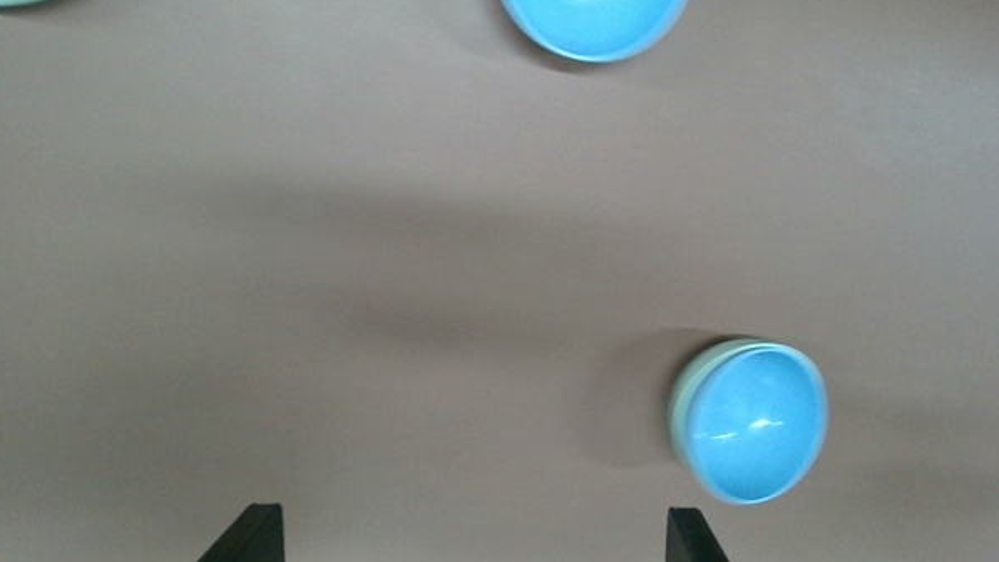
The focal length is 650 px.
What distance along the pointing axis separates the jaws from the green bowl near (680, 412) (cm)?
Roughly 39.5 centimetres.

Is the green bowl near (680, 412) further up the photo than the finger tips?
Yes.

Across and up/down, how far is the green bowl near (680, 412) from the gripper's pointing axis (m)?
You'd move 0.150 metres right and 0.091 metres down.

